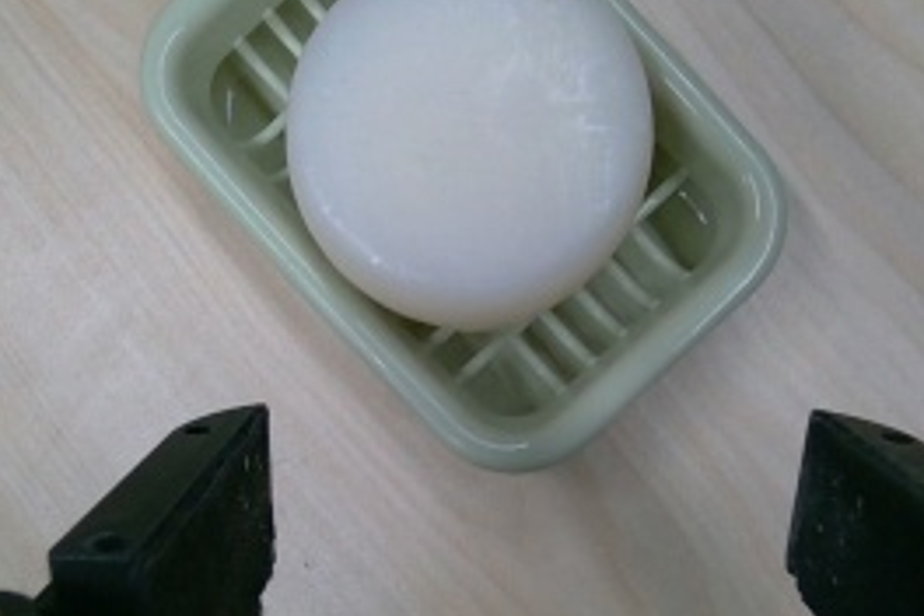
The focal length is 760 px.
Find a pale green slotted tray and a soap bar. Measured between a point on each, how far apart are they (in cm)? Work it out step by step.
Pale green slotted tray: at (516, 390), depth ≈ 17.4 cm
Soap bar: at (470, 120), depth ≈ 12.8 cm
Gap in the image plane ≈ 4.6 cm
Depth gap = 17.4 - 12.8 = 4.6 cm
Straight-line distance = sqrt(gap in the image plane^2 + depth gap^2) = sqrt(4.6^2 + 4.6^2) = 6.5 cm
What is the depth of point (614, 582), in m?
0.18
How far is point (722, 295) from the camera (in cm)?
14.8
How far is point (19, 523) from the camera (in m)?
0.19
